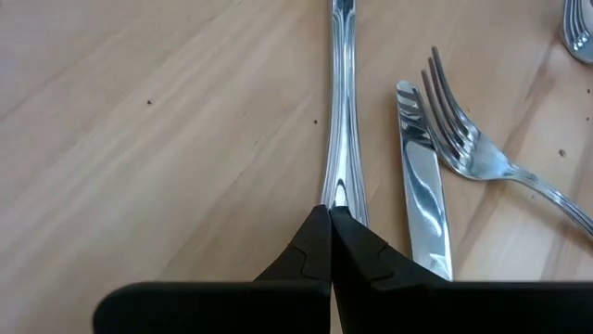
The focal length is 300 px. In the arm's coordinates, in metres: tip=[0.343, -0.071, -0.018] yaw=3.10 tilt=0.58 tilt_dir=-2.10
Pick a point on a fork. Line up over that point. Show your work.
Fork: at (470, 154)
Where the gripper would land: (326, 222)
Error right in the picture: about 0.058 m
Error up in the picture: about 0.027 m
Picture right, in the arm's axes = (cos(yaw), sin(yaw)) = (cos(3.10), sin(3.10)) = (-0.999, 0.042)
Picture up, in the arm's axes = (-sin(yaw), cos(yaw)) = (-0.042, -0.999)
Move = error right * picture right + error up * picture up = 0.058 * (-0.999, 0.042) + 0.027 * (-0.042, -0.999) = (-0.059, -0.025) m
New position = tip + move = (0.343, -0.071) + (-0.059, -0.025) = (0.284, -0.096) m
Distance to move = sqrt((-0.059)^2 + (-0.025)^2) = 0.064 m
Lined up before moving (within 0.02 m)? 0.064 >= 0.02, so no
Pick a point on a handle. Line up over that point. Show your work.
Handle: at (343, 194)
Where the gripper would land: (326, 222)
Error right in the picture: about 0.004 m
Error up in the picture: about 0.010 m
Picture right, in the arm's axes = (cos(yaw), sin(yaw)) = (cos(3.10), sin(3.10)) = (-0.999, 0.042)
Picture up, in the arm's axes = (-sin(yaw), cos(yaw)) = (-0.042, -0.999)
Move = error right * picture right + error up * picture up = 0.004 * (-0.999, 0.042) + 0.010 * (-0.042, -0.999) = (-0.004, -0.010) m
New position = tip + move = (0.343, -0.071) + (-0.004, -0.010) = (0.339, -0.081) m
Distance to move = sqrt((-0.004)^2 + (-0.010)^2) = 0.011 m
Lined up before moving (within 0.02 m)? 0.011 < 0.02, so yes
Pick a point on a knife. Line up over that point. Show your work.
Knife: at (422, 185)
Where the gripper would land: (326, 222)
Error right in the picture: about 0.034 m
Error up in the picture: about 0.014 m
Picture right, in the arm's axes = (cos(yaw), sin(yaw)) = (cos(3.10), sin(3.10)) = (-0.999, 0.042)
Picture up, in the arm's axes = (-sin(yaw), cos(yaw)) = (-0.042, -0.999)
Move = error right * picture right + error up * picture up = 0.034 * (-0.999, 0.042) + 0.014 * (-0.042, -0.999) = (-0.035, -0.013) m
New position = tip + move = (0.343, -0.071) + (-0.035, -0.013) = (0.308, -0.084) m
Distance to move = sqrt((-0.035)^2 + (-0.013)^2) = 0.037 m
Lined up before moving (within 0.02 m)? 0.037 >= 0.02, so no
